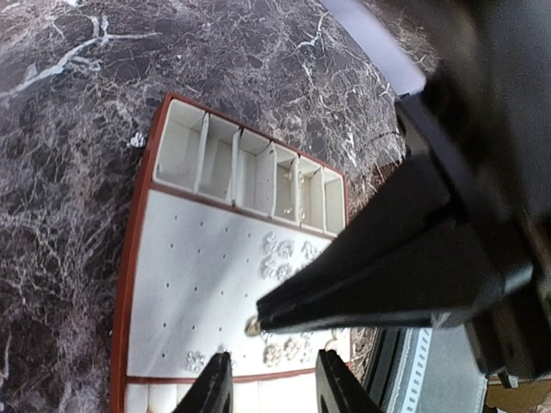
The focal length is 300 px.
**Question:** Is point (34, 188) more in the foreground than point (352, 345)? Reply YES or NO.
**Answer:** YES

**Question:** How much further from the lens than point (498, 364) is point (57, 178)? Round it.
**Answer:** Depth difference is 2 inches.

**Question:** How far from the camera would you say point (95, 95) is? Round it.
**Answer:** About 6 inches.

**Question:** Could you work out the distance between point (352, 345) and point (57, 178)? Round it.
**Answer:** That's roughly 10 inches.

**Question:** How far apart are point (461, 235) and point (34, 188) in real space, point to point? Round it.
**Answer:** Best guess: 7 inches.

